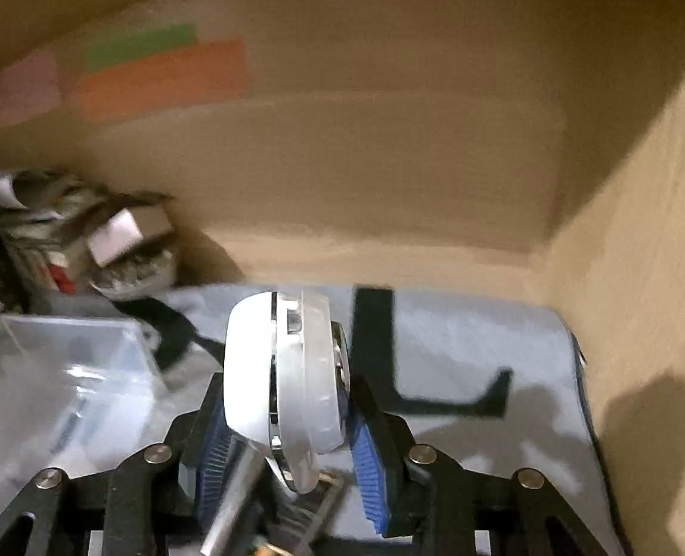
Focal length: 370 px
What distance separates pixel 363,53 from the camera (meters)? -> 0.291 meters
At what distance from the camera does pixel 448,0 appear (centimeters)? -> 25.2 centimeters
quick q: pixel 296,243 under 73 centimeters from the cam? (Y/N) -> Y
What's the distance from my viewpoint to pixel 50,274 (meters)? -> 0.316 meters
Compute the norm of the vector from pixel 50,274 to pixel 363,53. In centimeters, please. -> 39.9 centimeters
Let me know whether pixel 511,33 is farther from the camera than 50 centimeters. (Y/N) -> N
